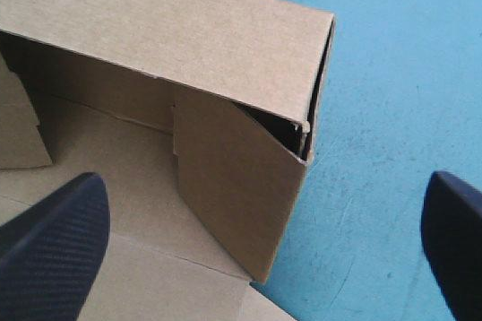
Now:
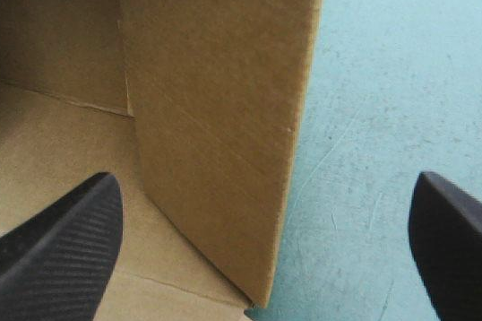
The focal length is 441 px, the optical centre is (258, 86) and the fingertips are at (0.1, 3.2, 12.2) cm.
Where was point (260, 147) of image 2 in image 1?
[267, 213]
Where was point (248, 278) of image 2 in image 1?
[253, 267]
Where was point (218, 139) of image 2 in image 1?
[240, 197]
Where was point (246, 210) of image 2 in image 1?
[255, 236]
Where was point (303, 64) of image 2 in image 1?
[295, 190]
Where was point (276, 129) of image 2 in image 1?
[278, 210]
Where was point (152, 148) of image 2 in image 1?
[191, 177]
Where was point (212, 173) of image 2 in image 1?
[234, 210]
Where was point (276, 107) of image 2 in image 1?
[279, 201]
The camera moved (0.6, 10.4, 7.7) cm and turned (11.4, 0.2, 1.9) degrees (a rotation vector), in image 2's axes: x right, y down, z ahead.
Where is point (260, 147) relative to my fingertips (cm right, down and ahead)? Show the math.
Match in image 1: (267, 213)
Lens distortion: small
Without the rotation = (267, 213) rotated by (-11.4, -0.2, -1.9) degrees = (272, 315)
Shift in y = 315 − 147 = 168 px
Pixels from centre = 315 − 86 = 229 px
Depth = (focal length × move down − pixels from centre × move ahead) / shift = (441 × 10.4 − 229 × 7.7) / 168 = (4586.4 − 1763.3) / 168 = 2823.1 / 168 = 16.8 cm
Right of the camera = (x − centre x) × depth / focal length = (260 − 258) × 16.8 / 441 = 0.1 cm
Down from the camera = (y − centre y) × depth / focal length = (147 − 86) × 16.8 / 441 = 2.3 cm
Offset = (right, down, depth) − fingertips = (0.1, 2.3, 16.8) − (0.1, 3.2, 12.2) = (0.0, -0.9, 4.6) cm
Between the fingers? no
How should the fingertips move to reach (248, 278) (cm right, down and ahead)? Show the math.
Match in image 1: (253, 267)
Lens distortion: small
Without the rotation = (253, 267) rotated by (-11.4, -0.2, -1.9) degrees = (259, 380)
Shift in y = 380 − 278 = 102 px
Pixels from centre = 380 − 86 = 294 px
Depth = (focal length × move down − pixels from centre × move ahead) / shift = (441 × 10.4 − 294 × 7.7) / 102 = (4586.4 − 2263.8) / 102 = 2322.6 / 102 = 22.8 cm
Right of the camera = (x − centre x) × depth / focal length = (248 − 258) × 22.8 / 441 = -0.5 cm
Down from the camera = (y − centre y) × depth / focal length = (278 − 86) × 22.8 / 441 = 9.9 cm
Offset = (right, down, depth) − fingertips = (-0.5, 9.9, 22.8) − (0.1, 3.2, 12.2) = (-0.6, 6.7, 10.6) cm
Between the fingers? no
